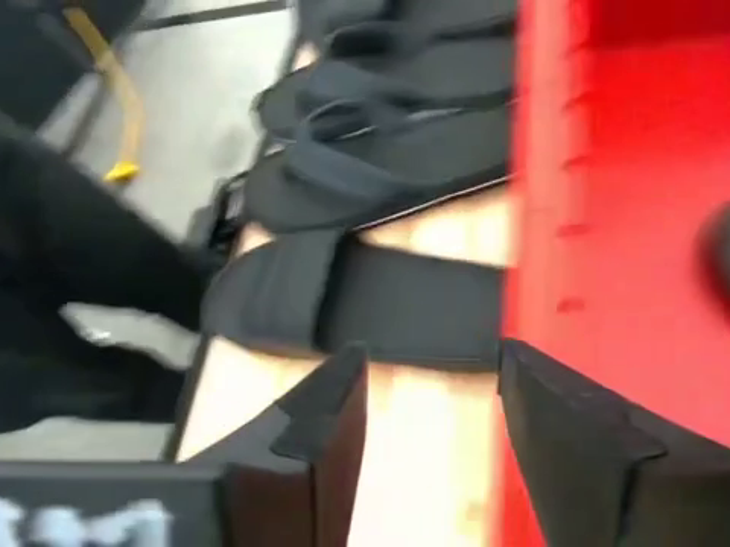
Could you estimate how far the spot at column 165, row 25 is from the camera, in mm? Roughly is fine.
2391 millimetres.
Measure the spot at column 729, row 164 to the spot at column 227, row 303, straight line. Measure in mm. Roughly is fine.
420 millimetres.
I need to know: is the spot at column 227, row 303 nearer the camera than the spot at column 412, row 509 is?
No.
The spot at column 367, row 461 from the spot at column 165, row 25, distance, in mm? Roughly is fine.
2589 millimetres.
